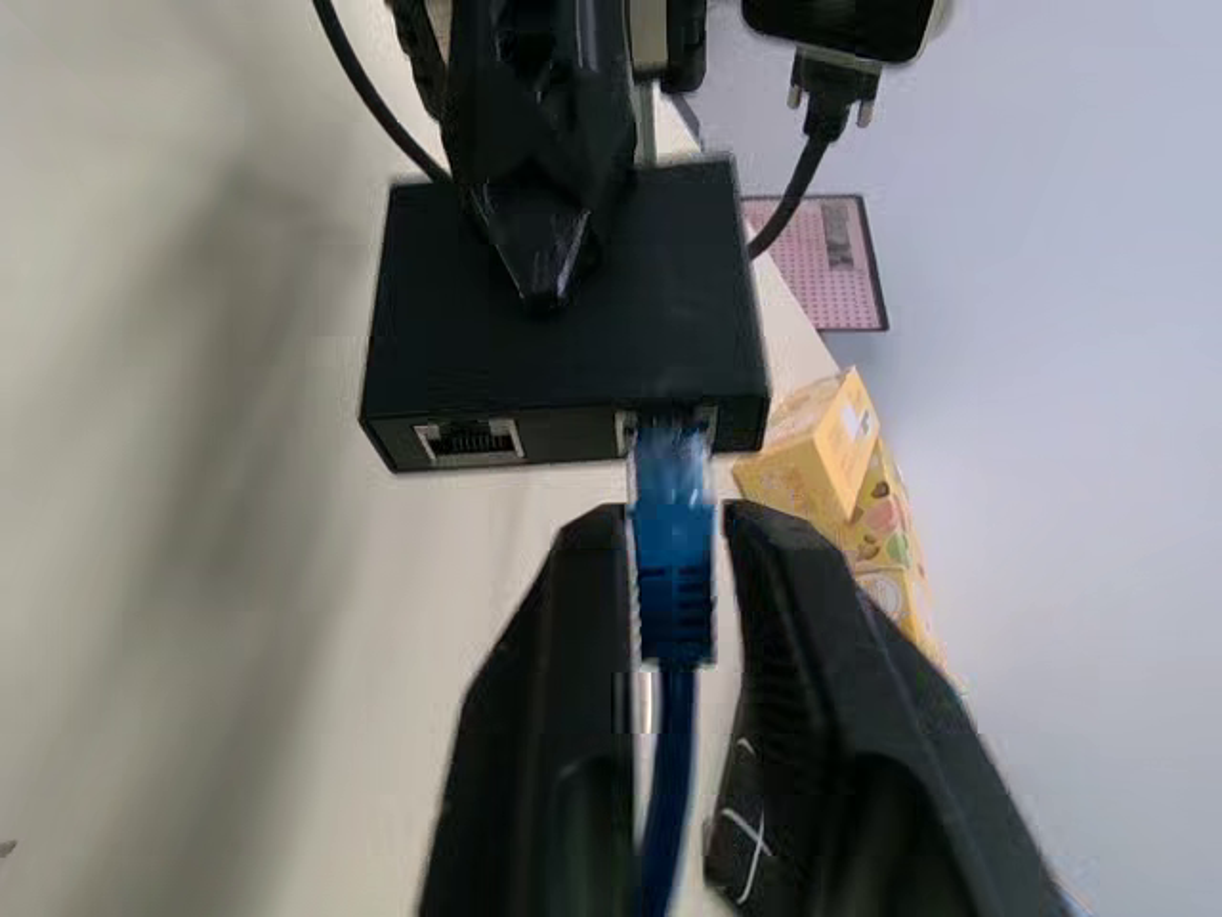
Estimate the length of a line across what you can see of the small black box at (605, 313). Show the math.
True size ≈ 5.9 cm
Opposite edges: (373, 328), (755, 304)
Size in pixels = √((755 - 373)² + (328 - 304)²) = 383 px
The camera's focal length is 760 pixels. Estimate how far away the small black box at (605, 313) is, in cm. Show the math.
Distance from the camera = focal length · true size / size in pixels = 760 · 5.9 / 383 = 11.7 cm
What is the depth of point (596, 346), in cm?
11.2
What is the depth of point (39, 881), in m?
0.140
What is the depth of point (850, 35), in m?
0.171
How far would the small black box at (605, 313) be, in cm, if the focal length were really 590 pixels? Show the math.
Distance from the camera = focal length · true size / size in pixels = 590 · 5.9 / 383 = 9.1 cm
